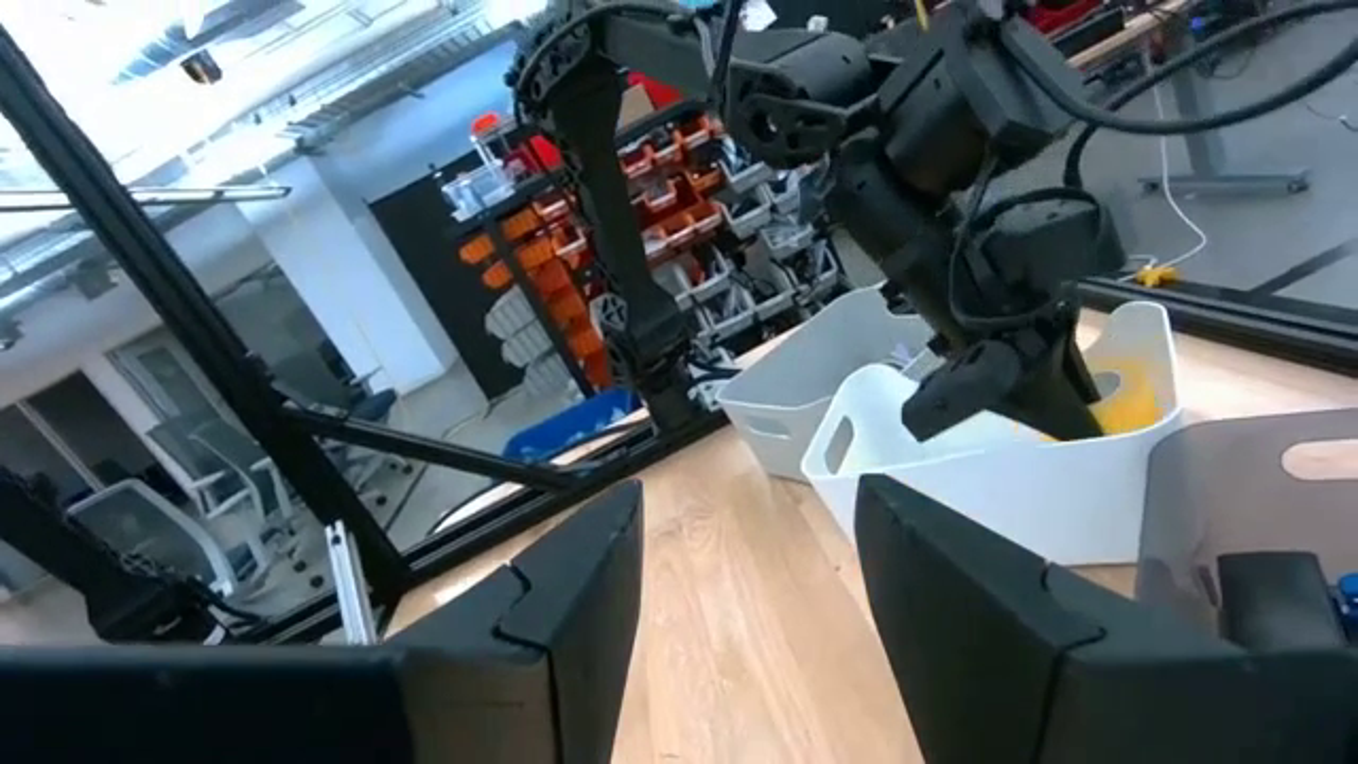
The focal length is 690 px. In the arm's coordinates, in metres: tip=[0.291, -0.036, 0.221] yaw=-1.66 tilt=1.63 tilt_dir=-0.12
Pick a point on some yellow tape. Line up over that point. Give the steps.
Yellow tape: pixel (1134, 393)
Spot straight below the gripper: below the image
Offset right in the image ≈ 0.191 m
Offset up in the image ≈ 0.273 m
Image right, in the arm's axes = (cos(yaw), sin(yaw)) = (cos(-1.66), sin(-1.66)) = (-0.089, -0.996)
Image up, in the arm's axes = (-sin(yaw), cos(yaw)) = (0.996, -0.089)
Move = offset right × image right + offset up × image up = 0.191 × (-0.089, -0.996) + 0.273 × (0.996, -0.089) = (0.255, -0.215) m
New position = tip + move = (0.291, -0.036) + (0.255, -0.215) = (0.546, -0.251) m
Distance to move = √(0.255² + (-0.215)²) = 0.334 m
Already lined up (within 0.02 m)? 0.334 ≥ 0.02, so no
